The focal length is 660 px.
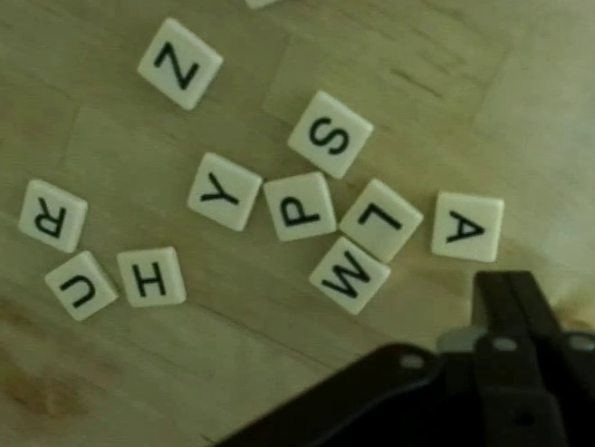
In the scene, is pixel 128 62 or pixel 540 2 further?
pixel 128 62

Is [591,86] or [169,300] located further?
[169,300]

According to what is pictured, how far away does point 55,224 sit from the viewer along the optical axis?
22.3cm

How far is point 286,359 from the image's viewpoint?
0.719ft

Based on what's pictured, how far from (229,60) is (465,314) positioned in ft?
0.335

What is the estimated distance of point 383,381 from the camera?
0.365 feet

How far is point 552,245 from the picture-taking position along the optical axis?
185mm

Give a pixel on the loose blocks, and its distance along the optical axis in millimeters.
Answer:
(299, 206), 198 millimeters

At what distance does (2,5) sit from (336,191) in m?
0.113

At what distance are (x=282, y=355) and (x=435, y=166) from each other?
0.266 ft

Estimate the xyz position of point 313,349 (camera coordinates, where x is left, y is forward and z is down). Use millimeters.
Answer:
(-6, 216, 41)

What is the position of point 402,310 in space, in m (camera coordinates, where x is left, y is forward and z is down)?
(-0.033, 0.203, 0.027)

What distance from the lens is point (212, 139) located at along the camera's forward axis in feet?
0.671

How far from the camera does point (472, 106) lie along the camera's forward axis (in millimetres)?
181

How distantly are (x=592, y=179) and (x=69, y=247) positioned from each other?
0.534ft

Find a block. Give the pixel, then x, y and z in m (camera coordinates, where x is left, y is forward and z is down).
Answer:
(466, 226), at (-0.049, 0.187, 0.001)

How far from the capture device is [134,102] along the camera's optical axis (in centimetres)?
20.8

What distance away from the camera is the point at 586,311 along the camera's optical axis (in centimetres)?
18.7

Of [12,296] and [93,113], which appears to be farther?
[12,296]
